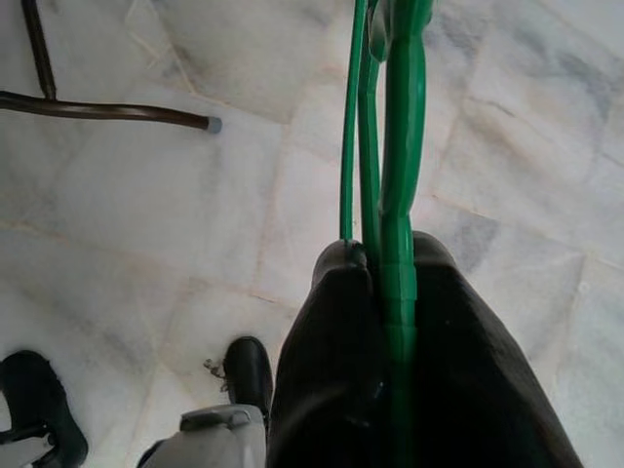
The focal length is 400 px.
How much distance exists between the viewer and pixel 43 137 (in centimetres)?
61.0

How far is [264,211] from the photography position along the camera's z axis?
650mm

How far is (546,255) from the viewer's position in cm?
72.6

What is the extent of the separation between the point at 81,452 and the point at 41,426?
7.0 cm

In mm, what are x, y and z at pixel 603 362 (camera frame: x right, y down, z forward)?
(537, 240, 731)

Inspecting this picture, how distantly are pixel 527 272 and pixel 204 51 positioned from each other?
27.18 inches

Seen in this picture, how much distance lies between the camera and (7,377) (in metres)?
0.57

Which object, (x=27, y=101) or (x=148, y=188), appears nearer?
(x=27, y=101)

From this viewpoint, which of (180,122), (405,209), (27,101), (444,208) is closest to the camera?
(405,209)

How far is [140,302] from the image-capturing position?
615 mm

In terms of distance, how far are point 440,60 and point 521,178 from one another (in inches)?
10.39

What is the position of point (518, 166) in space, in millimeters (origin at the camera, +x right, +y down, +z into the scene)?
(381, -123, 729)

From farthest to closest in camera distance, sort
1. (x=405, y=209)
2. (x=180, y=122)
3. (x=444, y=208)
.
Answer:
(x=444, y=208)
(x=180, y=122)
(x=405, y=209)

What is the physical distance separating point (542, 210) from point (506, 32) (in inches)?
13.63

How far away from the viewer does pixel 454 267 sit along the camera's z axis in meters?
0.07

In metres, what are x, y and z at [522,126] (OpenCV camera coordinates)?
(0.393, -0.200, 0.738)

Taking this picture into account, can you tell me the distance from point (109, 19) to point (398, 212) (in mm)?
754

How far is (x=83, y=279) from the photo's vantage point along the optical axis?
0.61m

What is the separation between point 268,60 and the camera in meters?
0.67

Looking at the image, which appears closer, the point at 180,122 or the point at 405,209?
the point at 405,209

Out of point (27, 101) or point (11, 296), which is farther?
point (11, 296)

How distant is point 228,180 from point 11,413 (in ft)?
1.51

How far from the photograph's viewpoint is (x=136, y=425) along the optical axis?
0.60m
